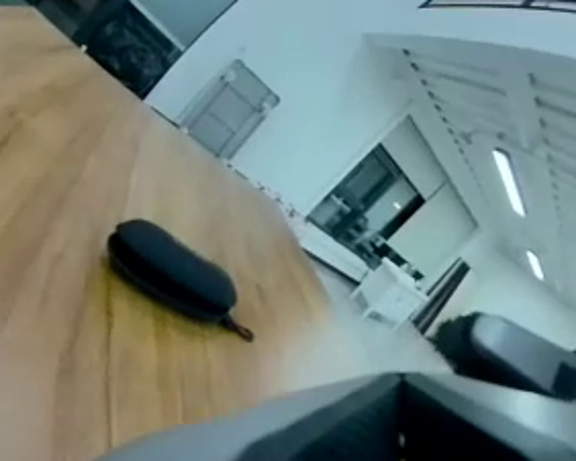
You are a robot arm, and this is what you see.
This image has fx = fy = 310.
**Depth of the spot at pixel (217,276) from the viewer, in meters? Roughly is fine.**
Approximately 0.39m.

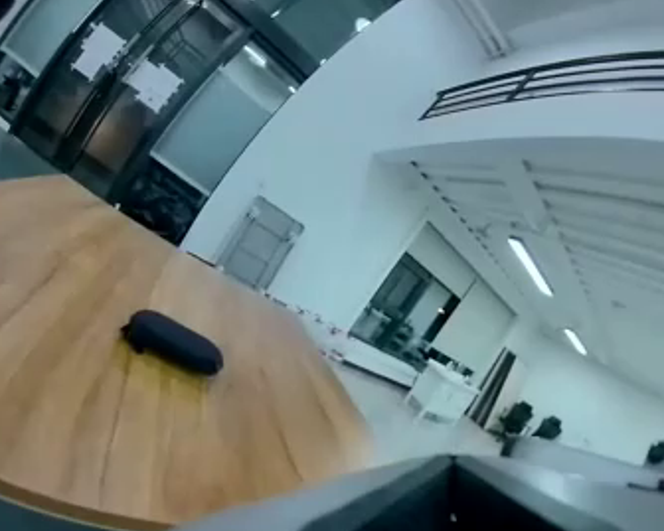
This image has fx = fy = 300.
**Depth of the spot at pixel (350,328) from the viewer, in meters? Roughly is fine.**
Approximately 4.05m.

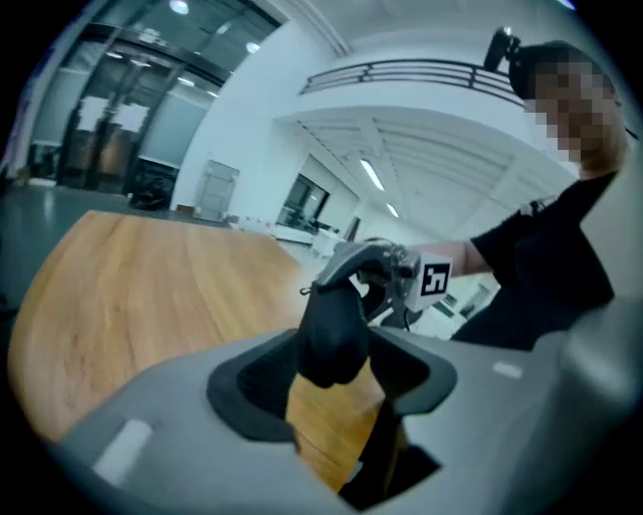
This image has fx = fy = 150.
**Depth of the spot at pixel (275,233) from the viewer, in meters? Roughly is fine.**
Approximately 3.63m.

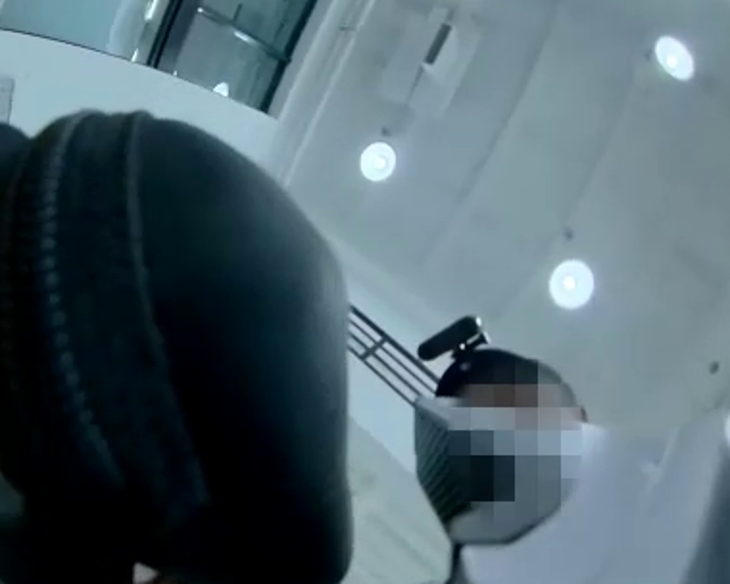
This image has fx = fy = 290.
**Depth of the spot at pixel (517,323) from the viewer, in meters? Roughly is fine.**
Approximately 4.38m.

